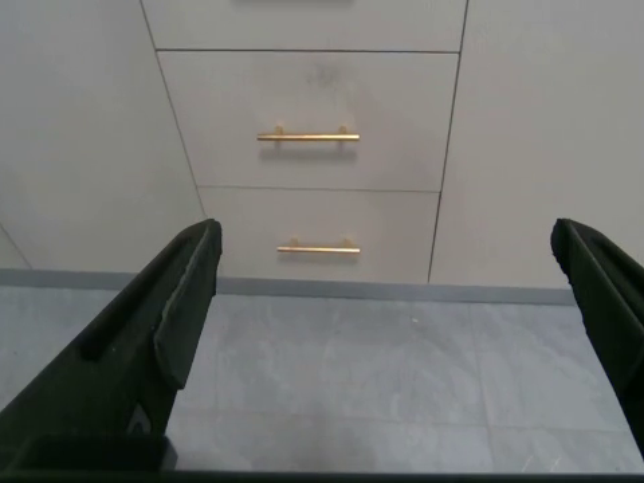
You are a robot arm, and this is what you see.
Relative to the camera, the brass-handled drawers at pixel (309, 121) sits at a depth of 66.9 cm.
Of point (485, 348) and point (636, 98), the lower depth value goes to point (636, 98).
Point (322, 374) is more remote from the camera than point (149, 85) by 20.0 cm.
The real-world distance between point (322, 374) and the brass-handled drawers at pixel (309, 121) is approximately 48.4 cm.
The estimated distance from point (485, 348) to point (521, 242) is 22.7 cm.
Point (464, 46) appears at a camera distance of 56.6 cm.
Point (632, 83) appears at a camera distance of 57.2 cm.
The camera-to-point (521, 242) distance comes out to 79.9 cm.
